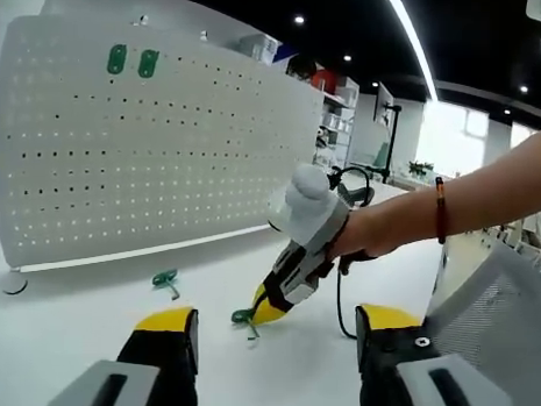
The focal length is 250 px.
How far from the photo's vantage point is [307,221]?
23.8cm

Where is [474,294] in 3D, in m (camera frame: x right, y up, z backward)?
(0.310, -0.145, -0.260)

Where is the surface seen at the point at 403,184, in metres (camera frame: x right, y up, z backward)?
(1.834, 0.245, -3.050)

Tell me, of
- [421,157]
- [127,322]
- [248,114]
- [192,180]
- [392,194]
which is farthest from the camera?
[421,157]

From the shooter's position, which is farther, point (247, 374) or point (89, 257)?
point (89, 257)

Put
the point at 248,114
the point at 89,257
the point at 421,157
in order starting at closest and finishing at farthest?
the point at 89,257, the point at 248,114, the point at 421,157

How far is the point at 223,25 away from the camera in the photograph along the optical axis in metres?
2.583

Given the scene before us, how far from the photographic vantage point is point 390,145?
6.671 feet

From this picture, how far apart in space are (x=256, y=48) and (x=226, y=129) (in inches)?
106.06

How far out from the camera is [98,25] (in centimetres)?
20.7

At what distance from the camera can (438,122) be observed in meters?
4.436

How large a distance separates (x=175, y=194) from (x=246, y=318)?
0.791 feet

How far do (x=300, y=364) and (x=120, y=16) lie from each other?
3.043 meters

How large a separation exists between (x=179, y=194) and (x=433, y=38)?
13.314 ft

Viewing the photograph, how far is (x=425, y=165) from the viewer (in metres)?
3.470

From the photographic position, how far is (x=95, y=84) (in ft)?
0.809

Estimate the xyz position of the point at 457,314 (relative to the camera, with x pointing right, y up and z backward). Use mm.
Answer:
(291, -178, -271)

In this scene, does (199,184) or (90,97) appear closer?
(90,97)

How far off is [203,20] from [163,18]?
1.774 ft

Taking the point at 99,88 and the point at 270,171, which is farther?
the point at 270,171

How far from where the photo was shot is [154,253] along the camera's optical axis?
40.3 cm

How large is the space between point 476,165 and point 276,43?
16.002ft

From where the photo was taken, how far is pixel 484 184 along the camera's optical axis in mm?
192
